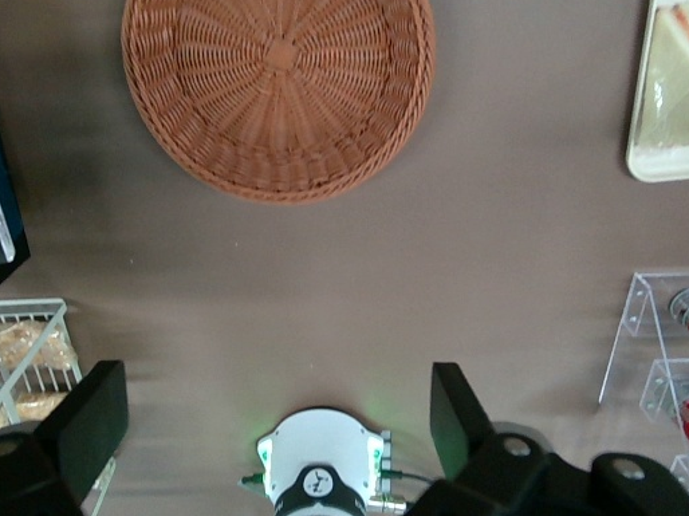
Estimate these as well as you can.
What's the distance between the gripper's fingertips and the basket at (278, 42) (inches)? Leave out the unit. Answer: 16.3
